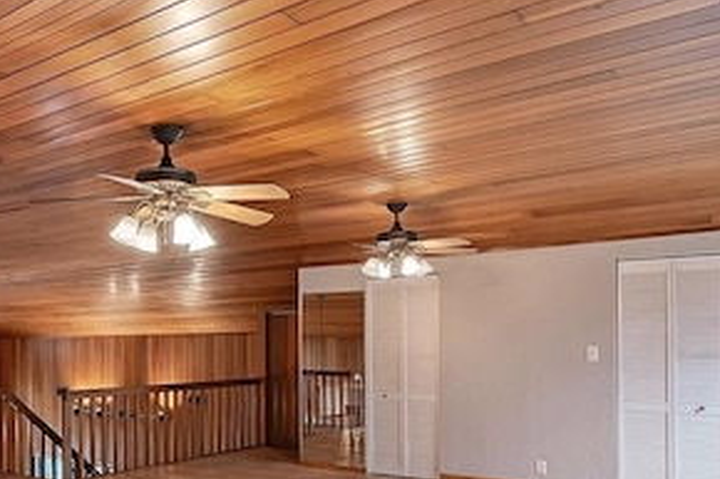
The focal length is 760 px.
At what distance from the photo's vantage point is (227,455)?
8272 mm

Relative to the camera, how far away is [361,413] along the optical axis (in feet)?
25.1

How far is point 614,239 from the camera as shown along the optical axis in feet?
21.6

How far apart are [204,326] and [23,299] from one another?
7.80 ft

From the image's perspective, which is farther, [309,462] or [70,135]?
[309,462]

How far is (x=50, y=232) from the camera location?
561 centimetres

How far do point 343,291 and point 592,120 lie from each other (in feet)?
14.4

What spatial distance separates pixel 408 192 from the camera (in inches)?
190

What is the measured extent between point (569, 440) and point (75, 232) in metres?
4.41

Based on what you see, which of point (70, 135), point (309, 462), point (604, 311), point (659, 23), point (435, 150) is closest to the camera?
point (659, 23)

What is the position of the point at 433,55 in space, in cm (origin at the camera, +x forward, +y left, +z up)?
(274, -22, 60)

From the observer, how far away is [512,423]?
685 centimetres

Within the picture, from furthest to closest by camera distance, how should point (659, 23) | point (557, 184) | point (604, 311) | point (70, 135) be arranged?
point (604, 311), point (557, 184), point (70, 135), point (659, 23)

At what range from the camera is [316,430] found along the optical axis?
7821mm

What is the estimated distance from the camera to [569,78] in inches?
120

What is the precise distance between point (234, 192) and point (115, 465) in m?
4.84

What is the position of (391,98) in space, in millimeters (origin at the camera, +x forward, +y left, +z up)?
(3127, -94, 540)

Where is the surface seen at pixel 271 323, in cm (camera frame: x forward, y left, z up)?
(952, 114, -108)

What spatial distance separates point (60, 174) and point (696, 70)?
2940mm

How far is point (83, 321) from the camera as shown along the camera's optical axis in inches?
385

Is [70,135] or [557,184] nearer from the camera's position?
[70,135]

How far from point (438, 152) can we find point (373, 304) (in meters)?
3.74

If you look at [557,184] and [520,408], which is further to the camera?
[520,408]
